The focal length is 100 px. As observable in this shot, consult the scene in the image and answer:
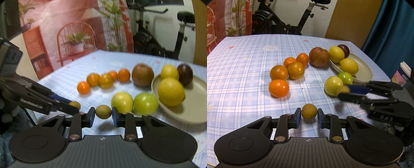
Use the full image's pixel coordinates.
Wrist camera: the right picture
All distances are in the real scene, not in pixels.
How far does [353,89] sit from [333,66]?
0.422 ft

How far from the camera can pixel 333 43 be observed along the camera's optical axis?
51.0cm

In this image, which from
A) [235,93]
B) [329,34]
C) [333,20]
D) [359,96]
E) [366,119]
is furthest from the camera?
[329,34]

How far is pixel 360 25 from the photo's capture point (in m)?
0.528

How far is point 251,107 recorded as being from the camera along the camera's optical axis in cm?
16.7

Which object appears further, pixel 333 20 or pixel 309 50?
pixel 333 20

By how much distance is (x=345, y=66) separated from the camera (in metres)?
0.270

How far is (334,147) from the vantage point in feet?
0.173

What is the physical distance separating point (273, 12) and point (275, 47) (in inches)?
34.77

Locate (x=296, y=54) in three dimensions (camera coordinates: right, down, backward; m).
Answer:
(-0.042, -0.116, -0.326)

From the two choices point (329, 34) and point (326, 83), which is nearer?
point (326, 83)

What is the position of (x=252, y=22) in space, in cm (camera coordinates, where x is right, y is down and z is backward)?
(-71.3, -82.8, -85.8)

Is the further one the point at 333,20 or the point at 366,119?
the point at 333,20

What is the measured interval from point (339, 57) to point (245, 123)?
324 mm

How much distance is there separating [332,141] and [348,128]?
31 mm

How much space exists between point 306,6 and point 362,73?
46.35 inches

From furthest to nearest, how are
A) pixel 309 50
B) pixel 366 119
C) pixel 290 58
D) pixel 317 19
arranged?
pixel 317 19, pixel 309 50, pixel 290 58, pixel 366 119

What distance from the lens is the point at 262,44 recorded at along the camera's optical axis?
33.4 cm

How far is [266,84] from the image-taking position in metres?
0.214

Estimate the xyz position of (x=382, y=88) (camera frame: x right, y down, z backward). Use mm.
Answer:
(162, 1, -167)

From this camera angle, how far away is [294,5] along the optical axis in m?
0.918

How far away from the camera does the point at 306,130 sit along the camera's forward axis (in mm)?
163

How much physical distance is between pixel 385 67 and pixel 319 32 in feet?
3.315
